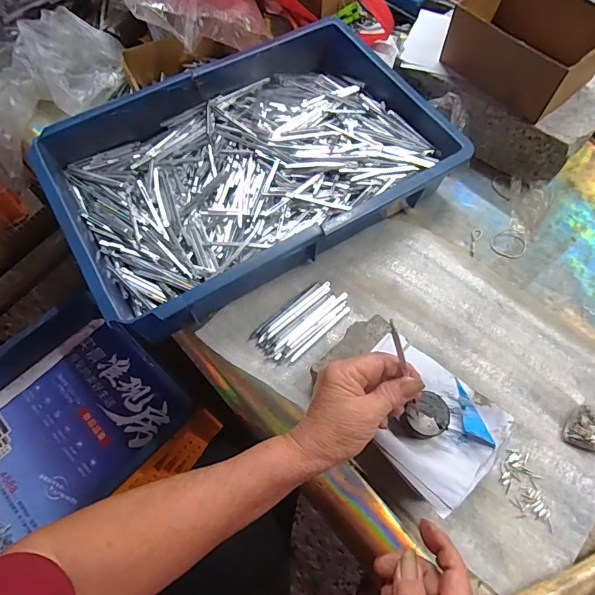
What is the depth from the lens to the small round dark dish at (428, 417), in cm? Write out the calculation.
Opposite edges: (400, 417), (450, 417)
Actual size across the view ≈ 4.3 cm
Size in the image = 450 - 400 = 50 px
Focal length ≈ 420 px
Distance = focal length * actual size / size in the image = 420 * 4.3 / 50 = 36.1 cm
